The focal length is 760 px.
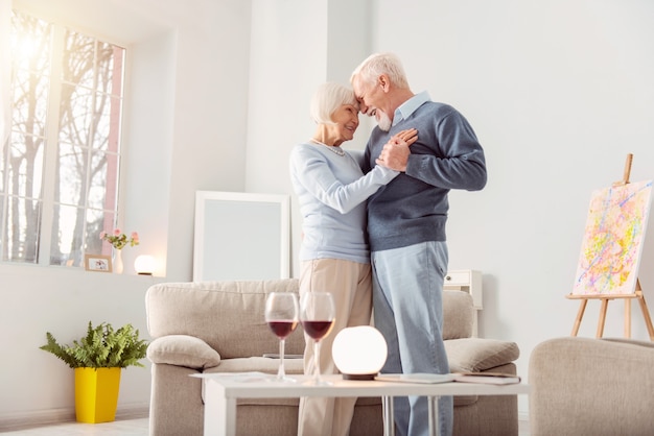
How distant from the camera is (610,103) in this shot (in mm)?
5008

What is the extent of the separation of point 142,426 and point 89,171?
7.12 feet

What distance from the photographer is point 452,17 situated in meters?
5.87

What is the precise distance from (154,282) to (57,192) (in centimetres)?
96

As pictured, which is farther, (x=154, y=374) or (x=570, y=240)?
(x=570, y=240)

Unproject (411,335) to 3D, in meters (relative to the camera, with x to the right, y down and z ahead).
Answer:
(0.25, 0.35, 2.25)

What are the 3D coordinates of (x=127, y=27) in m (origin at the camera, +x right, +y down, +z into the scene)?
(-1.55, -1.48, 5.87)

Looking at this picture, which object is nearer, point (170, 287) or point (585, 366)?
point (585, 366)

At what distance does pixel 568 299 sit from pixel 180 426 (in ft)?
9.97

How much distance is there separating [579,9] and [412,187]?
3455mm

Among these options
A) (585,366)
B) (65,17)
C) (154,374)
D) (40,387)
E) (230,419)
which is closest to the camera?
(230,419)

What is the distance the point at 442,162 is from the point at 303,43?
408cm

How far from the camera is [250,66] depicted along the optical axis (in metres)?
6.50

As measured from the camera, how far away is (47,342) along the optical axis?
4.69 m

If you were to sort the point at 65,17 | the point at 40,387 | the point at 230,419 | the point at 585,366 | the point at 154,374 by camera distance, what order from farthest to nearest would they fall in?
the point at 65,17, the point at 40,387, the point at 154,374, the point at 585,366, the point at 230,419

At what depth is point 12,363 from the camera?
177 inches

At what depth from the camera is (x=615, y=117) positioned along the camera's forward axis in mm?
4969

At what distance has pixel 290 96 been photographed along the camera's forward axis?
6.18 metres

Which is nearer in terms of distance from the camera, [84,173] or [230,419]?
[230,419]

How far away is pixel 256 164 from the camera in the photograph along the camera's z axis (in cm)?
631

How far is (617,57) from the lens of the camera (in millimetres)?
5008

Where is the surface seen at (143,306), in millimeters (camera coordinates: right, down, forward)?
(-1286, 619, 5301)

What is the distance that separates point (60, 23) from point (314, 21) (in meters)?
1.96
